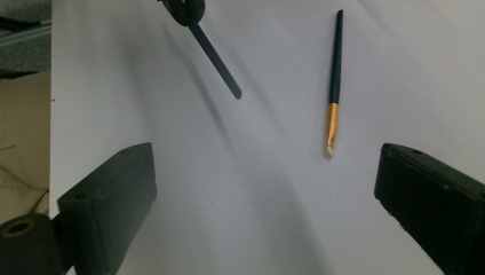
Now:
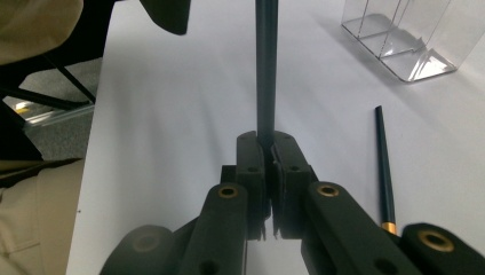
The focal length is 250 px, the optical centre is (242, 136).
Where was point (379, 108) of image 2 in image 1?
[341, 11]
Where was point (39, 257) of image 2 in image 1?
[17, 157]
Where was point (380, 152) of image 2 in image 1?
[335, 50]
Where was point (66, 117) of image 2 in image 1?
[14, 40]
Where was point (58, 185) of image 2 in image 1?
[23, 92]
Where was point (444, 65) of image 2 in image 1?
out of view
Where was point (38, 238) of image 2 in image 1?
[12, 141]
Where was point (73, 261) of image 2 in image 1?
[55, 140]
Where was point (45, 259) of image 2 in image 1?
[23, 159]
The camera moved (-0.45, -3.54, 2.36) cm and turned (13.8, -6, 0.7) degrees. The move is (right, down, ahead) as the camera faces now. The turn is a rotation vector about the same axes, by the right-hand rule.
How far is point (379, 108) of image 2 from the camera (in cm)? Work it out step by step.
Same point in image 1: (341, 11)
Lens distortion: small
Without the rotation = (341, 11) rotated by (-13.8, 6, -0.7) degrees = (361, 74)
Shift in y = 74 - 108 = -34 px
Pixels from centre = 74 - 136 = -62 px
Depth = (focal length * move down - pixels from centre * move ahead) / shift = (250 * (-3.54) - (-62) * 2.36) / (-34) = (-885 - (-146.32)) / (-34) = -738.68 / (-34) = 21.7 cm
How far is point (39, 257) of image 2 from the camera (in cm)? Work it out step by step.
Same point in image 1: (17, 157)
Lens distortion: small
Without the rotation = (17, 157) rotated by (-13.8, 6, -0.7) degrees = (52, 218)
Shift in y = 218 - 257 = -39 px
Pixels from centre = 218 - 136 = 82 px
Depth = (focal length * move down - pixels from centre * move ahead) / shift = (250 * (-3.54) - 82 * 2.36) / (-39) = (-885 - 193.52) / (-39) = -1078.52 / (-39) = 27.7 cm
